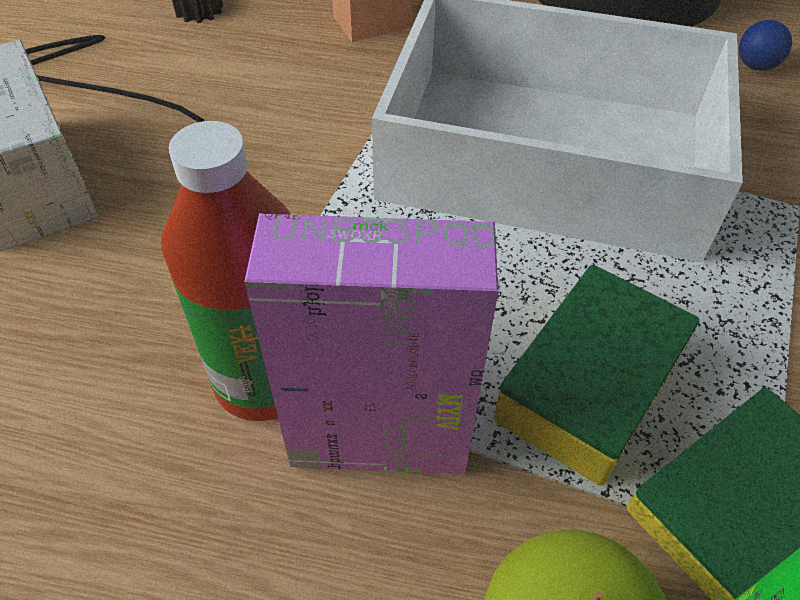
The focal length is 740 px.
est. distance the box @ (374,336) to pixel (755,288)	30.8 centimeters
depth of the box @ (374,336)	30.6 centimeters
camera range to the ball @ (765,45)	61.2 centimeters
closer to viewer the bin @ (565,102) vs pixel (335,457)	pixel (335,457)
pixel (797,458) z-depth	38.7 centimeters
